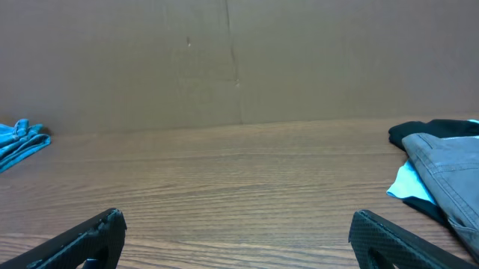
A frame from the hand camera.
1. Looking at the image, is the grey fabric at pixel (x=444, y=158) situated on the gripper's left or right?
Right
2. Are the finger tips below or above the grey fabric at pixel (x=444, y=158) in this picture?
Below
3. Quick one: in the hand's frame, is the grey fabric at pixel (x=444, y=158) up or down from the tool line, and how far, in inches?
Down by 3.9 in
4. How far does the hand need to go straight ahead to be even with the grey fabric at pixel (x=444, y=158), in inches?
8.6 in
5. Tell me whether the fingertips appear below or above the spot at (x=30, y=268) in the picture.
Above
